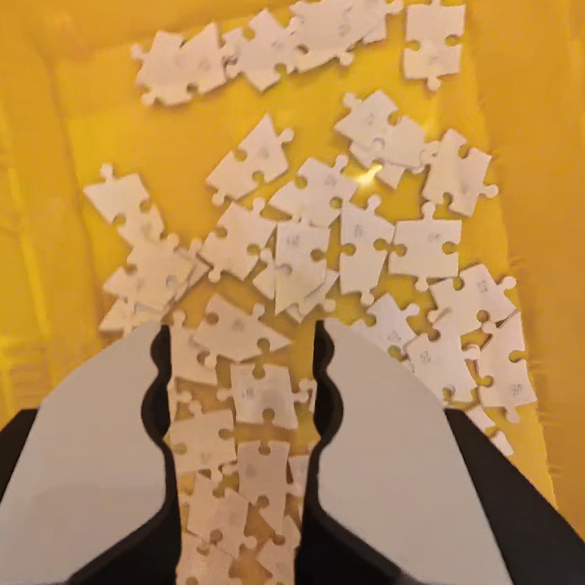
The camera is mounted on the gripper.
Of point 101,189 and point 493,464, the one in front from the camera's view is point 493,464.
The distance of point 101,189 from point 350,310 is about 123 mm.
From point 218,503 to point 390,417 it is 134 mm.
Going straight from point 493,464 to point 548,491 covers 159 mm.
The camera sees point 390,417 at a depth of 89 mm.
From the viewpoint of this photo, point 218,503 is 190 mm away.
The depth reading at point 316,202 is 208 mm.
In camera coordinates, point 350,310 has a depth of 206 mm.
